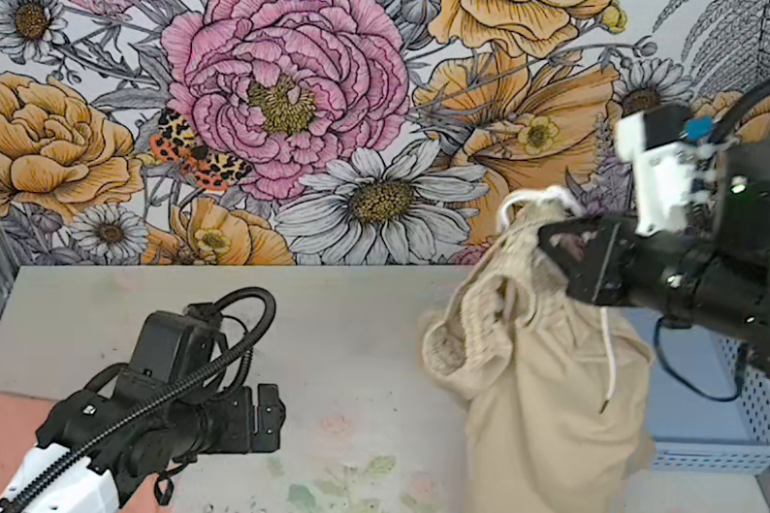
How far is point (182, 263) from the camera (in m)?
1.276
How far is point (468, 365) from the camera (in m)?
0.651
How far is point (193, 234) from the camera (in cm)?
122.1
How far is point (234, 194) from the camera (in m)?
1.157
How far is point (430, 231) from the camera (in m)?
1.221
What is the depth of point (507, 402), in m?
0.758
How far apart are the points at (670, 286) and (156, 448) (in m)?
0.387
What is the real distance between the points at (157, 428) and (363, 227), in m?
0.720
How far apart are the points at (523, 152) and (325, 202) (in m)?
0.310
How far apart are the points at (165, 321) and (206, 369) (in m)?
0.085
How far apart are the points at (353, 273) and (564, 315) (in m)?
0.662
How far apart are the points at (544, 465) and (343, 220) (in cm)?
60.0
